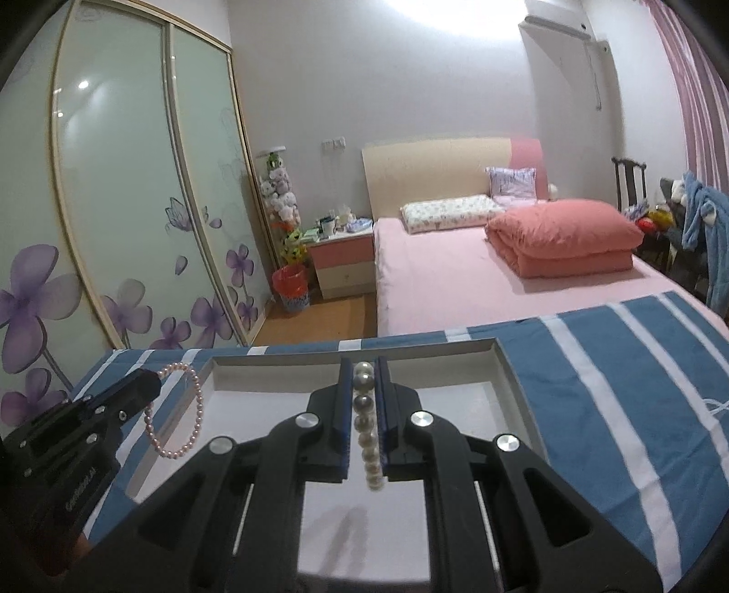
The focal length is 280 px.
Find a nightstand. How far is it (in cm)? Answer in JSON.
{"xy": [342, 258], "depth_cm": 191.9}
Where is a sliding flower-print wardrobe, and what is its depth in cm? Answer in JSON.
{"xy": [135, 239], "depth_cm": 87.1}
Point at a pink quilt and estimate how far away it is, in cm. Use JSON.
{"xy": [441, 278], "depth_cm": 111.9}
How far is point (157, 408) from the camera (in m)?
0.271
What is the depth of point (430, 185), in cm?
190.6
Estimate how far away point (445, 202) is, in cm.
182.8
